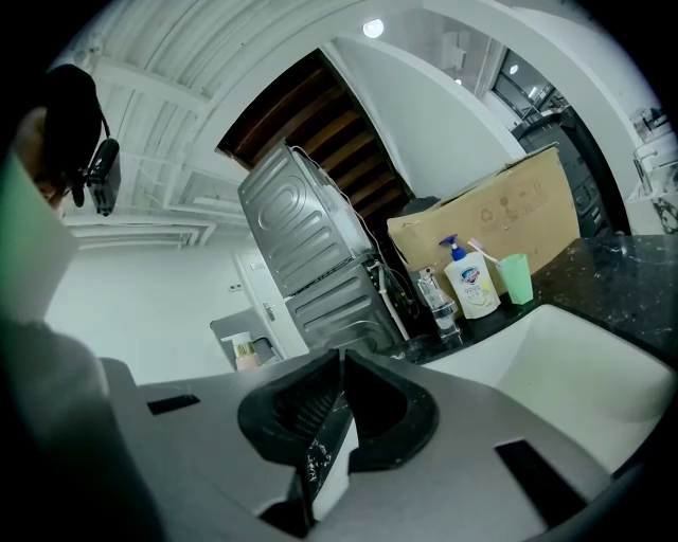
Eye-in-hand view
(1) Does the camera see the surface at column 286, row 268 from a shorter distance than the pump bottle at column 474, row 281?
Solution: no
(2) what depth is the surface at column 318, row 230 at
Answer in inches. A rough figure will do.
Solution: 29 in
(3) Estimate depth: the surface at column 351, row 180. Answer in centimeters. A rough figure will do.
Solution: 172 cm
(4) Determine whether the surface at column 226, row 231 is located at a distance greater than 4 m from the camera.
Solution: no
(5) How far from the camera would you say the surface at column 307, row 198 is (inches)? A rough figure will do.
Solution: 29 in
